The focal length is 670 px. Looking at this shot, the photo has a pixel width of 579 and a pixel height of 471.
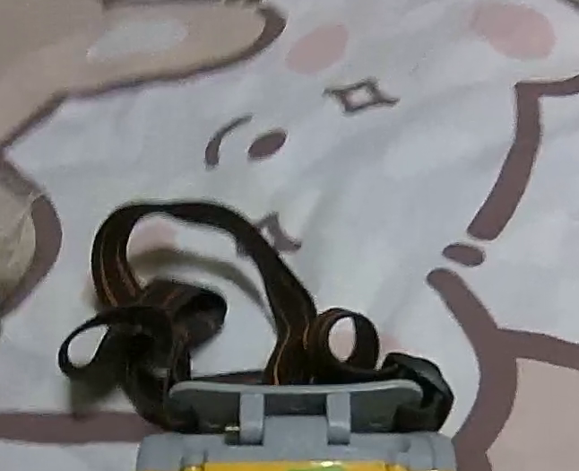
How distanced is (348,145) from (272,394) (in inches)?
7.05

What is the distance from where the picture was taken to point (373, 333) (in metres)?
0.16

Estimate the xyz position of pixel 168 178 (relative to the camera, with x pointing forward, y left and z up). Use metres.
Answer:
(0.295, 0.053, 0.027)

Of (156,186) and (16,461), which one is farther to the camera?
(156,186)

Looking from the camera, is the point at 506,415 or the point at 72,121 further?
the point at 72,121

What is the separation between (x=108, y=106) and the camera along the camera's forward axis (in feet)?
1.13

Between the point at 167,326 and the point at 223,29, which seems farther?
the point at 223,29

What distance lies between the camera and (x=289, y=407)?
13.3 centimetres

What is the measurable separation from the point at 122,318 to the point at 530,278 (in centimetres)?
13.8

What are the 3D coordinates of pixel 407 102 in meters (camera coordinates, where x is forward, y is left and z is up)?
(0.309, -0.054, 0.064)

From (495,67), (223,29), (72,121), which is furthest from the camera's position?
(223,29)

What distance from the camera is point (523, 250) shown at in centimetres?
23.4

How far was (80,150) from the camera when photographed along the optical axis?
32.1 centimetres

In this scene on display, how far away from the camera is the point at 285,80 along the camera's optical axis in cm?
33.9

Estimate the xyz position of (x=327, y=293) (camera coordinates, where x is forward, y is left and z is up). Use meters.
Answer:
(0.230, -0.013, -0.020)

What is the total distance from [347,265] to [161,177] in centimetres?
10.3

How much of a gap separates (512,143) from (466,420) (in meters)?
0.14

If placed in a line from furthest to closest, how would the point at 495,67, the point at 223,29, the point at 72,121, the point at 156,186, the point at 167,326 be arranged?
1. the point at 223,29
2. the point at 72,121
3. the point at 495,67
4. the point at 156,186
5. the point at 167,326

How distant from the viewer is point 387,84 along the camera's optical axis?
0.32 metres

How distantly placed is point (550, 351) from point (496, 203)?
0.07 meters

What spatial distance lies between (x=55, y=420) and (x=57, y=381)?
0.053 ft

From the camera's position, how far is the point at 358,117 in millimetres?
307

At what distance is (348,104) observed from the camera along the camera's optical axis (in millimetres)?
316
